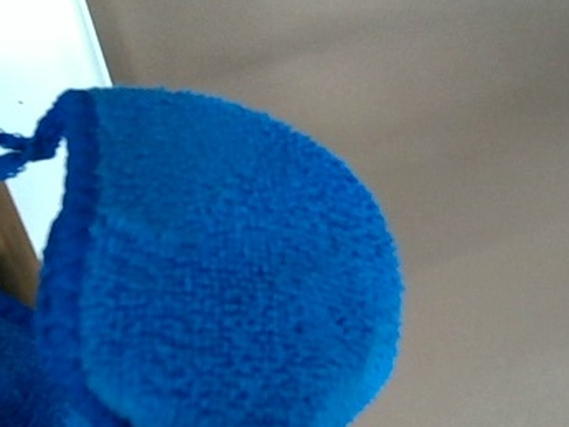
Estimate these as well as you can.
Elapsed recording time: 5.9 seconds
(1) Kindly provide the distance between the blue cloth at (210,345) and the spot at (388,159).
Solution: 211 mm
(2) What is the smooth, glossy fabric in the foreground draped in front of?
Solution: The fabric is fuzzy, not glossy; a brownish surface is behind it.
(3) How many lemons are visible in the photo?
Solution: None.
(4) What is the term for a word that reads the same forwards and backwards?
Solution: A palindrome.
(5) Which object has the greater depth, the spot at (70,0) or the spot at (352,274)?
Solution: the spot at (70,0)
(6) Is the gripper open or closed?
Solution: The gripper cannot be clearly seen, so its state cannot be determined.
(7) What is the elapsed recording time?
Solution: 5.9 seconds
